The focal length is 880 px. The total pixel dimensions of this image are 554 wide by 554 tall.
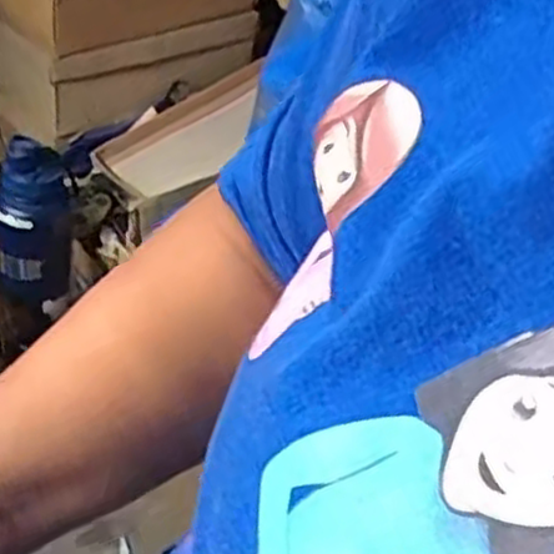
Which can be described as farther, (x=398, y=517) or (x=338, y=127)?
(x=338, y=127)

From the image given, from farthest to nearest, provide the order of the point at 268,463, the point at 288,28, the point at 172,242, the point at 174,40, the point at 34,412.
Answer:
the point at 174,40
the point at 288,28
the point at 172,242
the point at 34,412
the point at 268,463

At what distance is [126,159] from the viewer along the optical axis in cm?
115.5

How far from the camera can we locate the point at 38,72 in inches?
45.33

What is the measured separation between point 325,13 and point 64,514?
63.9 centimetres

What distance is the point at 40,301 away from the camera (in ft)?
3.27

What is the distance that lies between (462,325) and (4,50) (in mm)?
1065

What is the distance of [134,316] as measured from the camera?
0.34 meters

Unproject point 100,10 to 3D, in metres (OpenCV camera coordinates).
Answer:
(-0.215, -0.321, 1.061)

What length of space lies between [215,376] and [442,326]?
168 millimetres

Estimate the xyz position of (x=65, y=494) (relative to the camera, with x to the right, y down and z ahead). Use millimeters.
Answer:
(-82, 85, 330)

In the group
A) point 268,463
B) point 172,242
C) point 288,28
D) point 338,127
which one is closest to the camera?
point 268,463

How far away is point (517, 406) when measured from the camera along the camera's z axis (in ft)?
0.57

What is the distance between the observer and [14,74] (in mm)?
1157

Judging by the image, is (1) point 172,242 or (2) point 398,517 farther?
(1) point 172,242

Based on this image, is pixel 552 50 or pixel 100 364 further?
pixel 100 364

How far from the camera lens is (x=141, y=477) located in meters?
0.34

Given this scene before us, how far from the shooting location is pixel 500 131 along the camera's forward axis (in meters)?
0.20

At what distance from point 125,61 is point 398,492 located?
3.368 feet

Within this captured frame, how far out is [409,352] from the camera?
0.609 feet

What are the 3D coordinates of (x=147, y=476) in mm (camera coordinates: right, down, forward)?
(-52, 80, 345)

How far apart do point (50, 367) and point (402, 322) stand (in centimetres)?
19.1
